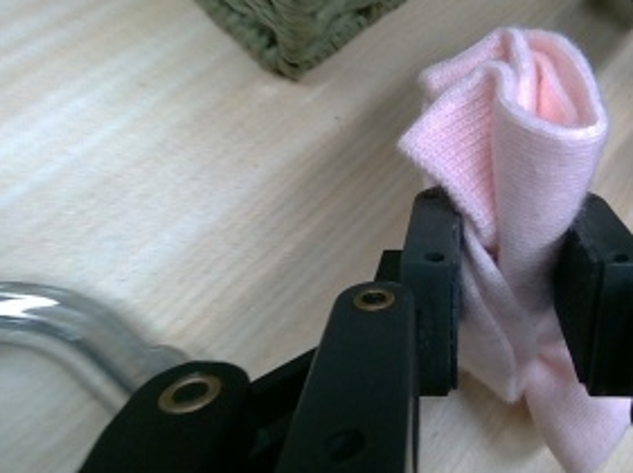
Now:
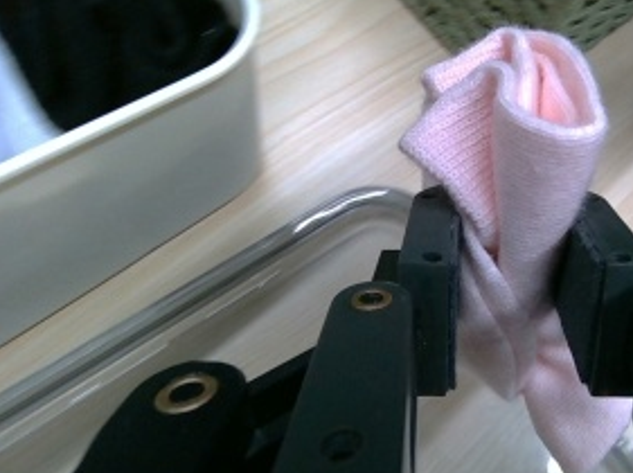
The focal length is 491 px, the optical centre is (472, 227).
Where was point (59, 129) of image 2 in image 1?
out of view
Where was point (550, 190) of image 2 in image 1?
moved
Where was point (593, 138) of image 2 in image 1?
moved
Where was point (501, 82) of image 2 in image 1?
moved
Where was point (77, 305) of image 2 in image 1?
out of view
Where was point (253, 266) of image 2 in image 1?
out of view
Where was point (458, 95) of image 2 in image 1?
moved
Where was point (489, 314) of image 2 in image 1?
moved
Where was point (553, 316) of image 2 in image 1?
moved
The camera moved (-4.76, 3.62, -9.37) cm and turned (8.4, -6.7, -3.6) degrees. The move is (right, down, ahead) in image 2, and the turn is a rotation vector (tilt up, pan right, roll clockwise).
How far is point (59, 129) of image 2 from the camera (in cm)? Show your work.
Same point in image 1: out of view, so can't triangulate
Estimated depth ≈ 10.9 cm
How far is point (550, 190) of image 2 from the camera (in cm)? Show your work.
Same point in image 1: it moved, so can't triangulate
Estimated depth ≈ 8.3 cm
